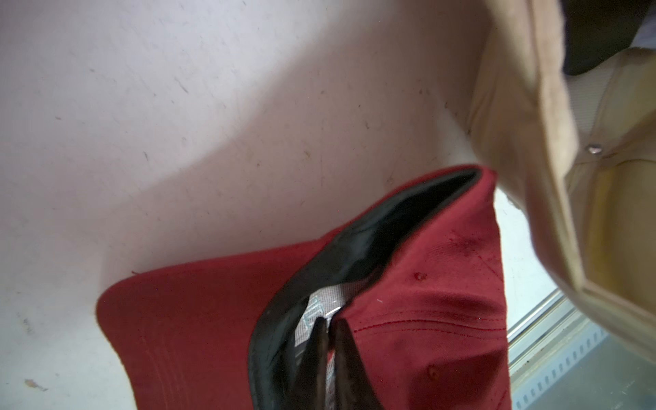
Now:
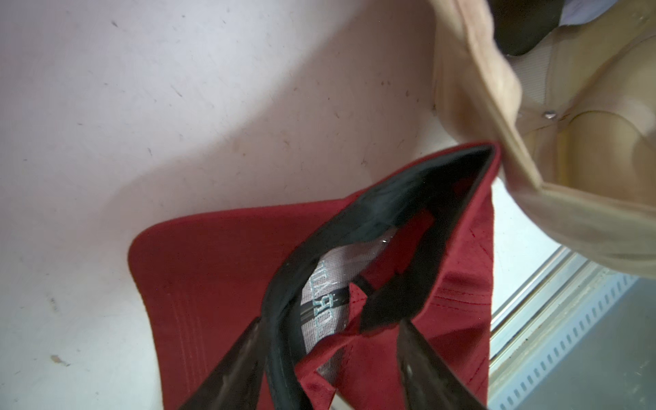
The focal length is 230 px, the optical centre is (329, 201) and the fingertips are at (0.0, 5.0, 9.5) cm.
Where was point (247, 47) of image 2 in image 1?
[269, 37]
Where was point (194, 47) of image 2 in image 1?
[206, 32]
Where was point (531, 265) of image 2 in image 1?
[543, 290]
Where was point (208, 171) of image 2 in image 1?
[215, 181]
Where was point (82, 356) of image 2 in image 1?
[61, 380]
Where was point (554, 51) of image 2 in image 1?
[616, 75]
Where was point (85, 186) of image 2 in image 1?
[65, 194]
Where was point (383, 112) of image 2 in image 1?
[417, 125]
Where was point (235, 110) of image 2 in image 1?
[251, 112]
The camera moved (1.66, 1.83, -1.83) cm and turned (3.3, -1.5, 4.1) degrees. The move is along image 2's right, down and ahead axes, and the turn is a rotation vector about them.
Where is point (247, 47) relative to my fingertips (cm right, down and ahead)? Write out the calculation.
Match in image 1: (269, 37)
Lens distortion: small
Without the rotation = (269, 37) rotated by (-3.3, 1.5, -4.1) degrees = (267, 61)
Parallax in x = 267 - 247 = 20 px
Pixels from centre = 267 - 329 = -62 px
Depth = (focal length * move right - pixels from centre * move ahead) / parallax = (230 * 1.66 - (-62) * (-1.83)) / 20 = (381.8 - 113.46) / 20 = 268.34 / 20 = 13.4 cm
Right of the camera ≈ -4.8 cm
Down from the camera ≈ -8.4 cm
From the fingertips = (right, down, depth) - fingertips = (-4.8, -8.4, 13.4) - (0.0, 5.0, 9.5) = (-4.8, -13.4, 3.9) cm
Between the fingers? no
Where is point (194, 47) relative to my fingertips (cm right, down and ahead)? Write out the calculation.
Match in image 1: (206, 32)
Lens distortion: small, but non-square pixels can throw off triangulation
Estimated depth ≈ 12.2 cm
Right of the camera ≈ -7.2 cm
Down from the camera ≈ -7.7 cm
From the fingertips = (right, down, depth) - fingertips = (-7.2, -7.7, 12.2) - (0.0, 5.0, 9.5) = (-7.2, -12.7, 2.7) cm
Between the fingers? no
